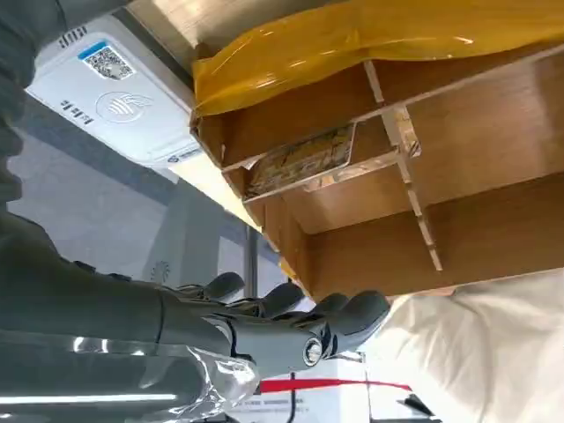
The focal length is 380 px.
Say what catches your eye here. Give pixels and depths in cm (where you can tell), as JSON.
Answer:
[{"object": "white card sensor", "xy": [116, 100], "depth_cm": 25.4}, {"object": "box", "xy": [509, 185]}]

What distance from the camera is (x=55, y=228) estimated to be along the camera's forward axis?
2213mm

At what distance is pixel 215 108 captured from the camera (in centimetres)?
21.8

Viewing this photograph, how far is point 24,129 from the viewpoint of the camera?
138.4 centimetres

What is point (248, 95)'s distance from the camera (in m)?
0.210

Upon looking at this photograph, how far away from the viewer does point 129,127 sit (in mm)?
276
